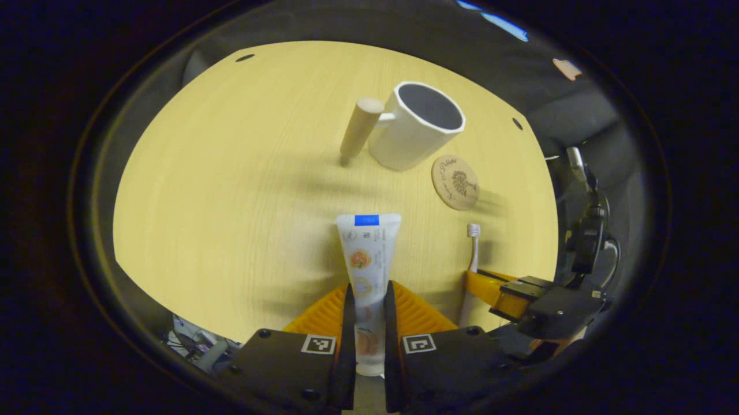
Between point column 374, row 235 and point column 220, row 159, the one more in the foreground is point column 374, row 235.
The real-world distance between point column 331, row 130 and point column 437, row 125 is approximately 15.0 centimetres.
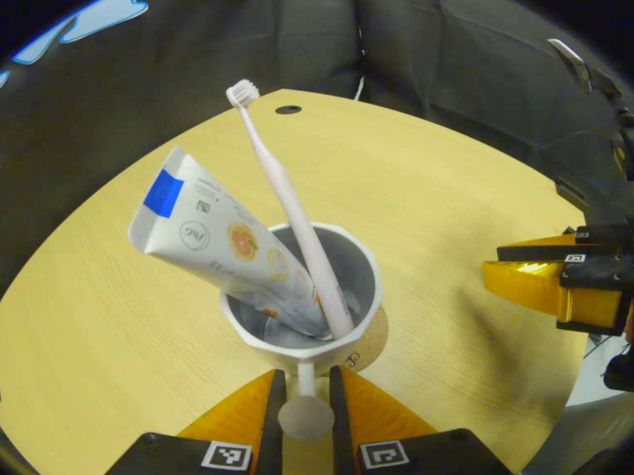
Between point column 339, row 79 and point column 205, row 356, the one more in the foreground is point column 205, row 356.
The real-world distance between point column 459, row 383 and point column 302, row 124 is approximately 50.4 centimetres.
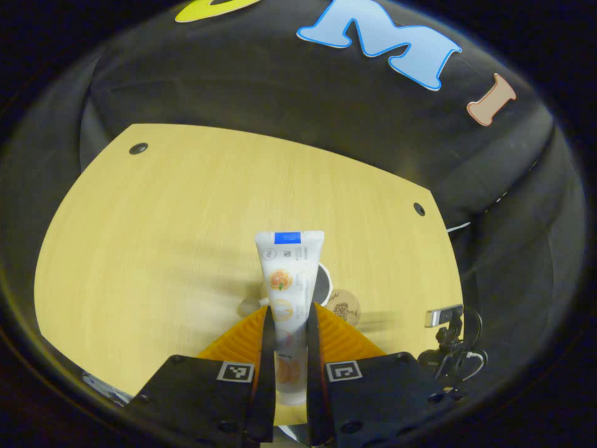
Between point column 435, row 234 and point column 260, row 83, the one more in the foreground is point column 260, row 83.
The real-world distance between point column 382, row 136 and point column 435, row 234 is approximately 43.7 centimetres.
